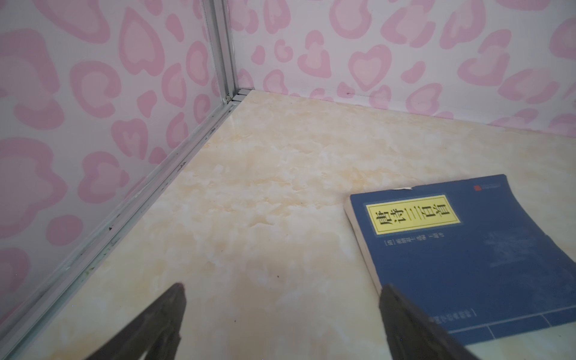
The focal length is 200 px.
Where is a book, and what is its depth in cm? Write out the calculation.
Location: (467, 255)
Edge pixels: (453, 181), (475, 343)
Apparent span = sqrt((475 - 453)^2 + (343 - 181)^2) = 163 px
Physical span: about 14.4 cm
Depth = focal length * physical span / apparent span = 200 * 14.4 / 163 = 17.7 cm
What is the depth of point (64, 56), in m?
0.207
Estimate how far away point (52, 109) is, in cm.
20.6
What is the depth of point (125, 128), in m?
0.281
